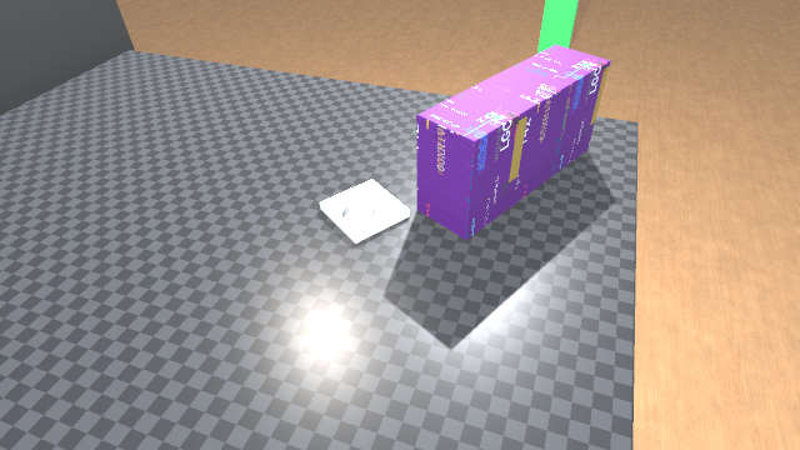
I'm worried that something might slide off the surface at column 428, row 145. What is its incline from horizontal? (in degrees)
about 90 degrees
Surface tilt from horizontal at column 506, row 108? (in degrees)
about 0 degrees
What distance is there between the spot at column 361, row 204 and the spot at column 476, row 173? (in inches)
about 5 in
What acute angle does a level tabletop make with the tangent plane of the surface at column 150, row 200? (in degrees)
about 0 degrees
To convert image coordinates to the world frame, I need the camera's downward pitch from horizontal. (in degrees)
about 41 degrees
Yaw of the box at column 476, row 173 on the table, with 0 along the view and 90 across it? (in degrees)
about 47 degrees
